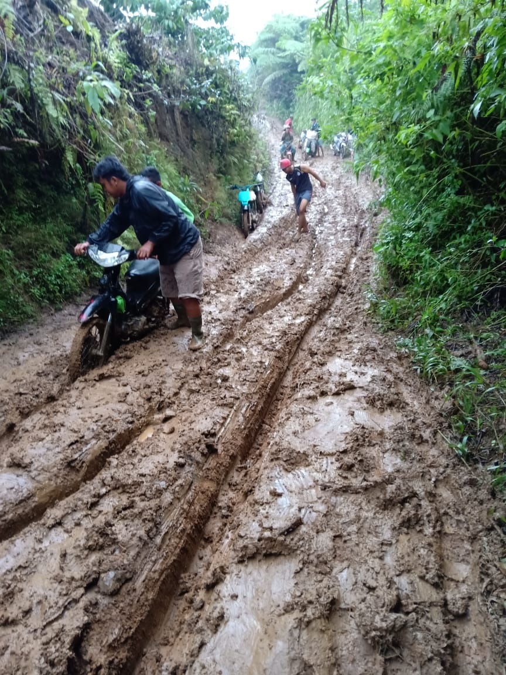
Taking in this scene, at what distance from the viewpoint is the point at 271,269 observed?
5.58m

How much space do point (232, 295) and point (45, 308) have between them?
7.21 feet

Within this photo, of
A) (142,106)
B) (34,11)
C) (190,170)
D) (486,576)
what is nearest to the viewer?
(486,576)

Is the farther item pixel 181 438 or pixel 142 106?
pixel 142 106

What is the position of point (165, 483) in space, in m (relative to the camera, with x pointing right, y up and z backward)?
(-0.50, -0.84, -2.13)

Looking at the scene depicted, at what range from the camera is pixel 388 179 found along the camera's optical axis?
454 cm

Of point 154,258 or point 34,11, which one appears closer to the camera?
point 154,258

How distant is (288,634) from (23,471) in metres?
1.70

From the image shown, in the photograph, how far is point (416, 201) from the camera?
4.01 meters

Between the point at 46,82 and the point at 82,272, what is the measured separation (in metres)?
2.23

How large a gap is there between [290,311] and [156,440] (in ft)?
7.47

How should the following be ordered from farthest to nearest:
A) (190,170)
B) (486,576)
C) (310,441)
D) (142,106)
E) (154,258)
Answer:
(190,170) → (142,106) → (154,258) → (310,441) → (486,576)

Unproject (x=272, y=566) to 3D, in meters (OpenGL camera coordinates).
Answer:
(0.09, -1.08, -1.75)

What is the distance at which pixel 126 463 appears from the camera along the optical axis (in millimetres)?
2283

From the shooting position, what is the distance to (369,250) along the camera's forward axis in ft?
18.8

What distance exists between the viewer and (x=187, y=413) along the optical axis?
273 cm

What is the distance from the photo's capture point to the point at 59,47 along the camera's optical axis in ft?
16.6

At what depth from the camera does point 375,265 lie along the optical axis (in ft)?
16.0

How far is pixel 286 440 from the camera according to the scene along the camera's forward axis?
2.46 meters

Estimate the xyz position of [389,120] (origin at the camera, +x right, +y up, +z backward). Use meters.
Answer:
(1.50, 2.38, -4.07)

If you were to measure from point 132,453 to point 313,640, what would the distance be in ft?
4.69

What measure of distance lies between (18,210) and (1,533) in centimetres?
374

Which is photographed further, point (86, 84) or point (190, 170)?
point (190, 170)
